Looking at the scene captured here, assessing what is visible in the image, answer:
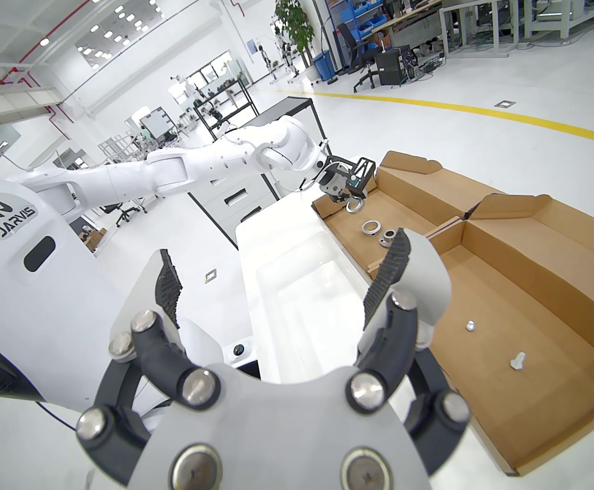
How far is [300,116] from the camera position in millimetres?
1003

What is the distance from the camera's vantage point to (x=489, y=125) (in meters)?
1.637

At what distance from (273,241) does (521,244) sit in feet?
1.947

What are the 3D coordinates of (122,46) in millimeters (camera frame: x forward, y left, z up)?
(4522, 3455, 4163)

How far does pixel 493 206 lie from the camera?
40.8cm

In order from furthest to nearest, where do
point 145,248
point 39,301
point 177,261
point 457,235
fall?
1. point 145,248
2. point 177,261
3. point 457,235
4. point 39,301

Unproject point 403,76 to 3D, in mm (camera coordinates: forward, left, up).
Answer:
(2905, -1652, 2234)

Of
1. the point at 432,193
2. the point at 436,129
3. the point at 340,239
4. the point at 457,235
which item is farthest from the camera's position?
the point at 436,129

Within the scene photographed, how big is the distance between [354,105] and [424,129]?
5.018 ft

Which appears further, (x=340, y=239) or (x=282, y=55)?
(x=282, y=55)

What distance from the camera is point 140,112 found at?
5141 millimetres

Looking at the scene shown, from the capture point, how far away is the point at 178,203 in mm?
3607

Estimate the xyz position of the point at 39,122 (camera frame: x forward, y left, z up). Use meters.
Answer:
(4.658, 5.458, 2.613)

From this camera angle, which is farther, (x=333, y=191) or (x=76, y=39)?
(x=76, y=39)

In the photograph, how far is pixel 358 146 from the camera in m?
2.331

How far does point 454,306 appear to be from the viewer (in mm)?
379

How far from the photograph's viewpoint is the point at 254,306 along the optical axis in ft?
1.920

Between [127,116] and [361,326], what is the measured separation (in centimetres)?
678.3

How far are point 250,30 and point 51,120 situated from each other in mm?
4974

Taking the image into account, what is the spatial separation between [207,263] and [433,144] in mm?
2221

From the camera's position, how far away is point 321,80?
187.24 inches

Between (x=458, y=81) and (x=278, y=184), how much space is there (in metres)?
2.779
